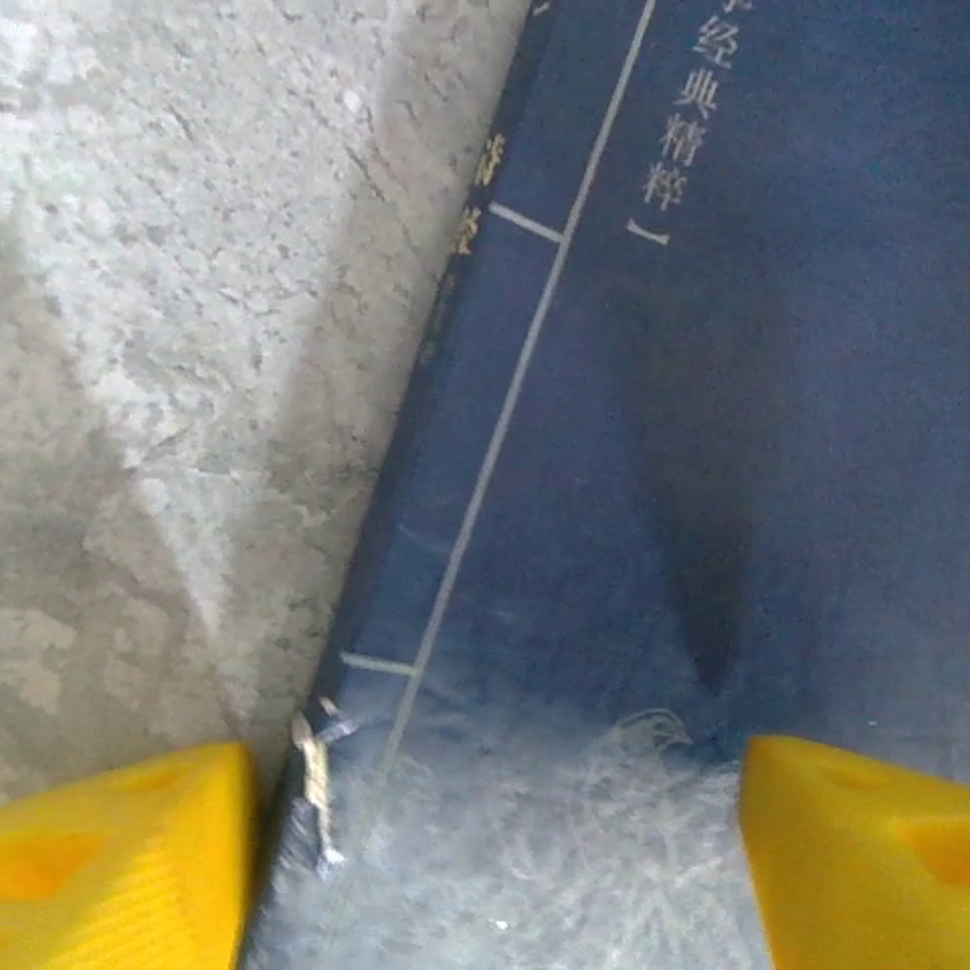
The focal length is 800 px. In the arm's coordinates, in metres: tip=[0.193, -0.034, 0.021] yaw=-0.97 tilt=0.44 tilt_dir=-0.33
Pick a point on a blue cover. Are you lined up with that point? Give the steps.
Blue cover: at (797, 405)
Going straight down, the gripper lands at: (494, 784)
Error right in the image ≈ 0.034 m
Error up in the image ≈ 0.044 m
Image right, in the arm's axes = (cos(yaw), sin(yaw)) = (cos(-0.97), sin(-0.97)) = (0.565, -0.825)
Image up, in the arm's axes = (-sin(yaw), cos(yaw)) = (0.825, 0.565)
Move = error right × image right + error up × image up = 0.034 × (0.565, -0.825) + 0.044 × (0.825, 0.565) = (0.056, -0.003) m
Goal = tip + move = (0.193, -0.034) + (0.056, -0.003) = (0.249, -0.037) m
Distance to move = √(0.056² + (-0.003)²) = 0.056 m
Lined up (within 0.02 m)? 0.056 ≥ 0.02, so no
